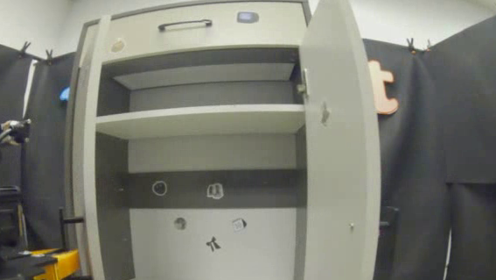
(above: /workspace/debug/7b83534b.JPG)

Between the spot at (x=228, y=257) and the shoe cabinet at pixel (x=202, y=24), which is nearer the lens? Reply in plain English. The shoe cabinet at pixel (x=202, y=24) is nearer the lens.
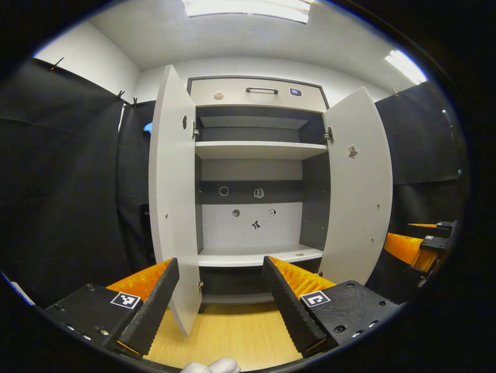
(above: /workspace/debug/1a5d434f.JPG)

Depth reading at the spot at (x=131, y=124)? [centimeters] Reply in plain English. Maybe 81.4 centimetres.
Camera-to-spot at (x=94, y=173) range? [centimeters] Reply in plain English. It's about 60.3 centimetres away.
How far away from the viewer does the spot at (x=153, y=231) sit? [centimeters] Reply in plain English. Looks like 21.3 centimetres.
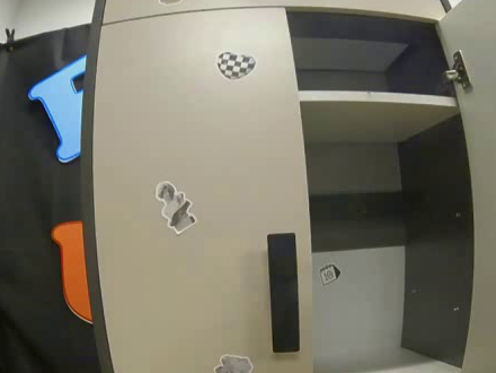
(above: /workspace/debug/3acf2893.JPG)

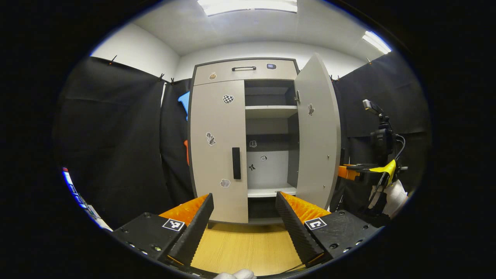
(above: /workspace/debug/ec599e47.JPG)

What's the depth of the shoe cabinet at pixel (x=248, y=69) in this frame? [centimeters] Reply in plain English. Depth: 49.8 centimetres.
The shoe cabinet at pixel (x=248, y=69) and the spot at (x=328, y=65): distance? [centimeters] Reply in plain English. Roughly 150.1 centimetres in a straight line.
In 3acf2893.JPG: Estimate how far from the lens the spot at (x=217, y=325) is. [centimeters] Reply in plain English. Approximately 39.0 centimetres.
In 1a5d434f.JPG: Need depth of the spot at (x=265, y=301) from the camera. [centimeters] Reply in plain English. 49.8 centimetres from the camera.
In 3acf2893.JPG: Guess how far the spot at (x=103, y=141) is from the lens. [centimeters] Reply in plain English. 41.5 centimetres from the camera.
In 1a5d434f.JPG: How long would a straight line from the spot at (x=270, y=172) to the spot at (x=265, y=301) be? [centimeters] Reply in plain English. Roughly 63.3 centimetres in a straight line.
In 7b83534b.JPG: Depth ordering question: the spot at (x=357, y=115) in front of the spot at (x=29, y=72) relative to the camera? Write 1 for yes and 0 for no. 1
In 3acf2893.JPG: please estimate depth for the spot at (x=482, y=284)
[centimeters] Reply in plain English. It's 37.7 centimetres away.
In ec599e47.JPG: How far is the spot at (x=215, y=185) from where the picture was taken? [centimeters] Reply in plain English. Roughly 52.1 centimetres.
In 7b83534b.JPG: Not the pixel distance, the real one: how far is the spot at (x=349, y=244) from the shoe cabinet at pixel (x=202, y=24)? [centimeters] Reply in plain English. About 56.9 centimetres.
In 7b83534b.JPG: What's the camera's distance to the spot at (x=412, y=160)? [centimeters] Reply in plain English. Around 107.4 centimetres.
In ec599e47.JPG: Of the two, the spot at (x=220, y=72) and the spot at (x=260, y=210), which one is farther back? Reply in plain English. The spot at (x=260, y=210) is deeper.
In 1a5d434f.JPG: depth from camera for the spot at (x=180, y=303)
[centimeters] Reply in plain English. Estimated at 25.4 centimetres.
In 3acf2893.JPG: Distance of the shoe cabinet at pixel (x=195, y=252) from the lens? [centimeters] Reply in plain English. 40.0 centimetres.
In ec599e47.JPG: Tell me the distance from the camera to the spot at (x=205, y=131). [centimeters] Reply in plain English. About 51.5 centimetres from the camera.
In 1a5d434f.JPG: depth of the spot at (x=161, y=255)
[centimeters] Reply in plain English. Estimated at 21.3 centimetres.
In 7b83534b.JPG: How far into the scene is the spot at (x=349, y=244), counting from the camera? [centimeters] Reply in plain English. Approximately 27.4 centimetres.
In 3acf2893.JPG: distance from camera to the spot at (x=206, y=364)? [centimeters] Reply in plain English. About 38.3 centimetres.
